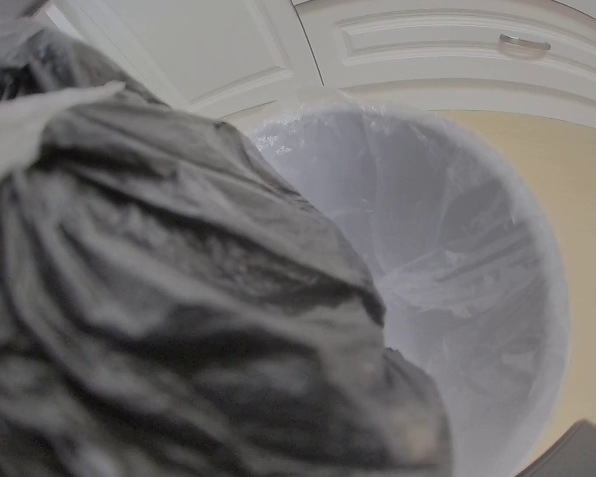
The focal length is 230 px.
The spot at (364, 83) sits 40 centimetres from the camera.
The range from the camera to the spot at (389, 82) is 39 centimetres.
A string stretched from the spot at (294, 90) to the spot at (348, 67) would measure 13 centimetres.
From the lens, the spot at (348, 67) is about 38 centimetres away.
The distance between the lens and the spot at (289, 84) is 43 centimetres.
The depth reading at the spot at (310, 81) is 42 centimetres.
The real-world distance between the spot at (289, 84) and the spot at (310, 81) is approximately 5 centimetres.
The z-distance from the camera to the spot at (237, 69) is 41 centimetres.
